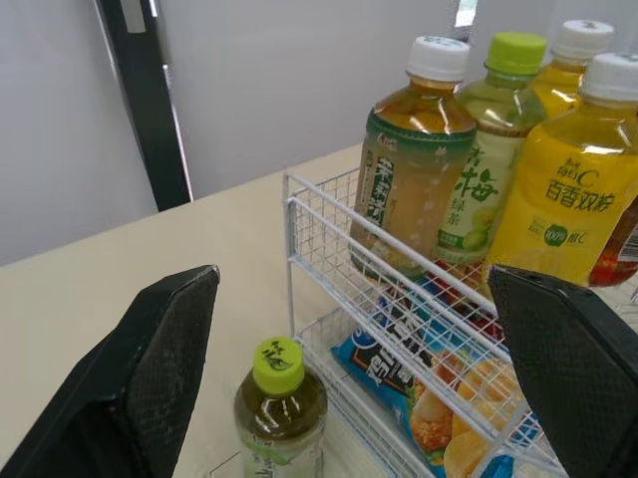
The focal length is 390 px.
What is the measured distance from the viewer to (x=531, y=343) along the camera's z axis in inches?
3.26

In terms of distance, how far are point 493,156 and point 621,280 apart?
0.134 metres

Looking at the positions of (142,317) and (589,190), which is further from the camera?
(589,190)

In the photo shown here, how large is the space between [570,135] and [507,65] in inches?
2.30

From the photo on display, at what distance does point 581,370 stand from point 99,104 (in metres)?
0.716

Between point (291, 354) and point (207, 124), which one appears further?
point (207, 124)

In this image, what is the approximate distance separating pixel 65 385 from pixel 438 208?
0.210 m

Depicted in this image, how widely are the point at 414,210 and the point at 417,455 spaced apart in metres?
0.215

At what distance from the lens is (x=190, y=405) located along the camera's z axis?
0.080 metres

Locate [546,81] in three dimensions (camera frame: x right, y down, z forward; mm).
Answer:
(152, -107, 261)

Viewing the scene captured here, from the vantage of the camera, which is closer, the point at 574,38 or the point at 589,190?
the point at 589,190

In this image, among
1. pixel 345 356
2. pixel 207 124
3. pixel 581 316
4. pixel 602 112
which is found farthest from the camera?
pixel 207 124

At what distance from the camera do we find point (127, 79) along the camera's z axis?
1.971 ft

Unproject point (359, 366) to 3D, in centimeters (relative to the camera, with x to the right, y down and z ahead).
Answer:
(3.4, 11.3, 35.0)

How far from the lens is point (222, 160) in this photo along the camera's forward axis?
0.779 metres

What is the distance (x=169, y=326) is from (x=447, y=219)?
0.221 metres

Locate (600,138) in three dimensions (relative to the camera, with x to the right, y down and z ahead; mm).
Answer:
(132, -48, 184)

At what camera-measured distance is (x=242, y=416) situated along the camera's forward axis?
24.3 cm

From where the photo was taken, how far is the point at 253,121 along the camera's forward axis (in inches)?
30.31

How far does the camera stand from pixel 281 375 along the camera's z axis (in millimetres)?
223

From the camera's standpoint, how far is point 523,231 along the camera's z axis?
224 millimetres

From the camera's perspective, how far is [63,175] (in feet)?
2.098

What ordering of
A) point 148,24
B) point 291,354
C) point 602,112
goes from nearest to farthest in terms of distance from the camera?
point 602,112, point 291,354, point 148,24
